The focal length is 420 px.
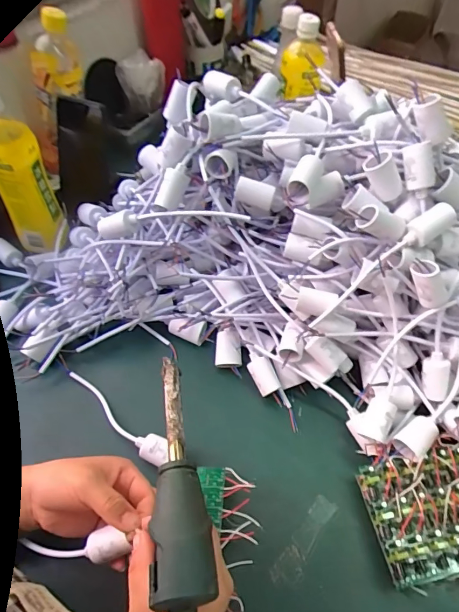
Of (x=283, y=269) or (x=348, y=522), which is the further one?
(x=283, y=269)

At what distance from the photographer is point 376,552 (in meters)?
0.399

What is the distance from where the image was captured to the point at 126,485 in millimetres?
363

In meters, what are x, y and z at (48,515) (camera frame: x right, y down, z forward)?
(-0.155, 0.180, 0.351)

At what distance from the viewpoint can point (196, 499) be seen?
27.2 cm

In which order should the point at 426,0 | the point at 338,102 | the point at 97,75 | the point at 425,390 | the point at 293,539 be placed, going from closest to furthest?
the point at 293,539, the point at 425,390, the point at 338,102, the point at 97,75, the point at 426,0

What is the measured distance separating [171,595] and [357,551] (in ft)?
0.816

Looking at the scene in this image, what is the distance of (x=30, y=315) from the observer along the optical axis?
538 millimetres

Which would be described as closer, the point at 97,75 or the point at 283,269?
the point at 283,269

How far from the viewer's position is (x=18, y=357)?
544 millimetres

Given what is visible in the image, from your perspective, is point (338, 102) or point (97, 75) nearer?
point (338, 102)

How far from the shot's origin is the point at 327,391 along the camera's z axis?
18.76 inches

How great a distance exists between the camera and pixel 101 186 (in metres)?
1.050

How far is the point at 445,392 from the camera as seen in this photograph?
1.470ft

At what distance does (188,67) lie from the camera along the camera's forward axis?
95.2 centimetres

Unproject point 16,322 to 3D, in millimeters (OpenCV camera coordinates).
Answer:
(-269, 24, 547)

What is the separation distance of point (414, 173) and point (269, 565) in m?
0.419

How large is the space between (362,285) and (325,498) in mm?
232

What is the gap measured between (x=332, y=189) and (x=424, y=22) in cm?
219.7

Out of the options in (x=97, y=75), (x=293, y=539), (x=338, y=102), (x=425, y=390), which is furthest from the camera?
(x=97, y=75)

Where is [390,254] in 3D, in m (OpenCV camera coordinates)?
(0.164, -0.051, 0.425)

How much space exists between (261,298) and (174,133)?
8.36 inches

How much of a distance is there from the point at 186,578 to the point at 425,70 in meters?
1.162
